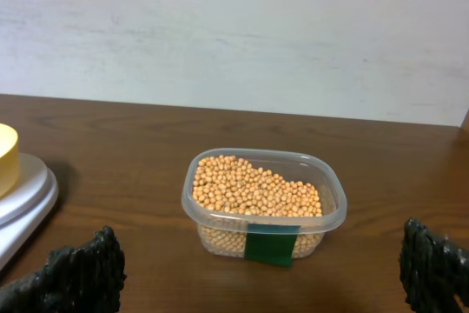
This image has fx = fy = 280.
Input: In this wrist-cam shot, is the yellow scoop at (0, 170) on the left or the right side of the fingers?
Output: Going by the photo, left.
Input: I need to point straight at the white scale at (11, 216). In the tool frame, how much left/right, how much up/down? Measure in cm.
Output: The alignment correction needed for the white scale at (11, 216) in the end effector's frame is 23.5 cm to the left and 9.4 cm down.
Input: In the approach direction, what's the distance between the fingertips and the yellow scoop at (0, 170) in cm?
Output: Roughly 15.9 cm ahead of the tips.
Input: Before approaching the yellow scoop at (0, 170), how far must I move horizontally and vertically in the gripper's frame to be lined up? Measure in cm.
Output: Go 24.1 cm to the left and 5.1 cm down.
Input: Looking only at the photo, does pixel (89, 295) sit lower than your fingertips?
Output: Yes.
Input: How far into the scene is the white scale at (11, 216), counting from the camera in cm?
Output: 26.8 cm, roughly.
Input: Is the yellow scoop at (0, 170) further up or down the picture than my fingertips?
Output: In the picture, the yellow scoop at (0, 170) appears further up.
